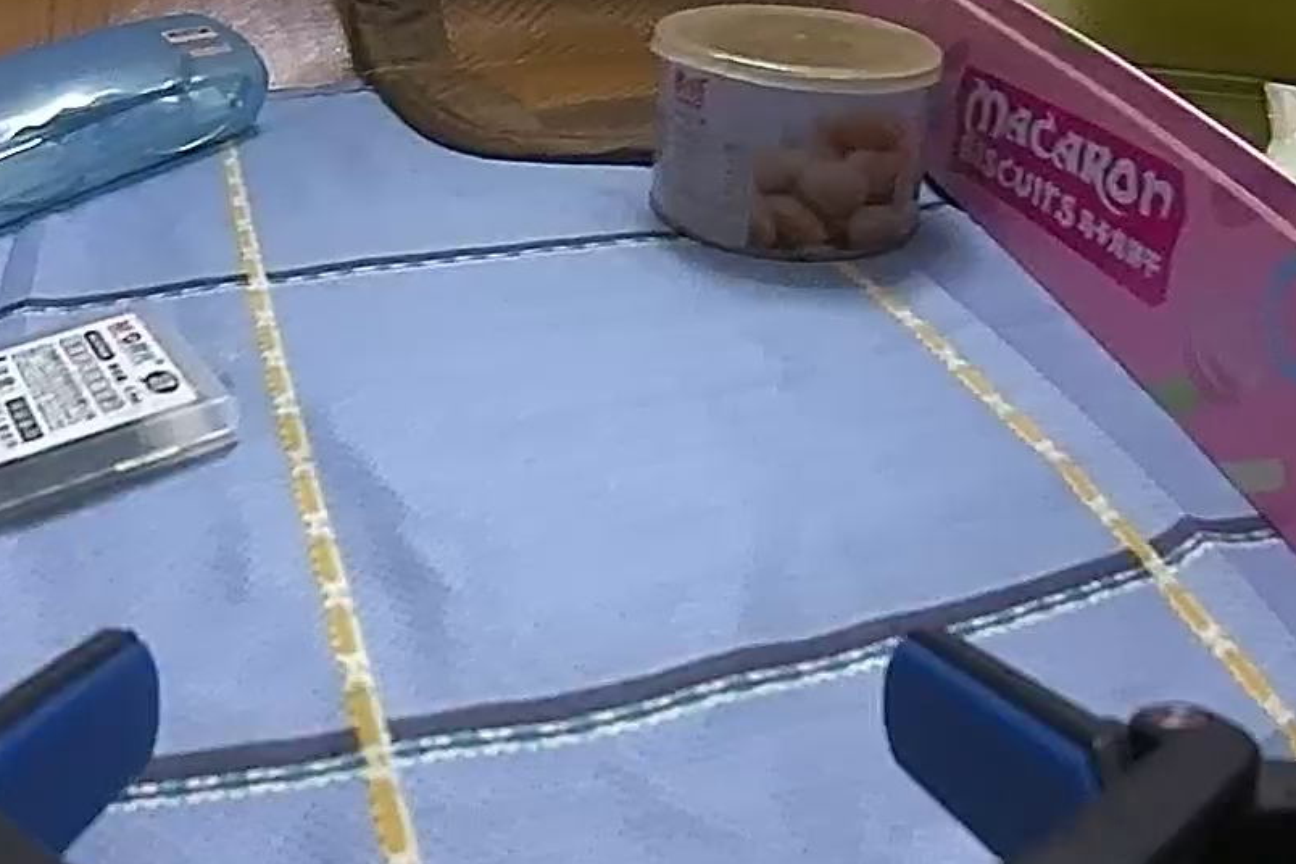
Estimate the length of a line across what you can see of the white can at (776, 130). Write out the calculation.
Physical size ≈ 7.4 cm
Endpoints: (658, 124), (922, 139)
Size in pixels = sqrt((922 - 658)^2 + (139 - 124)^2) = 264 px
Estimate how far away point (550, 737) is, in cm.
18.0
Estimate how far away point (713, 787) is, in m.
0.173
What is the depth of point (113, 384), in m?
0.244
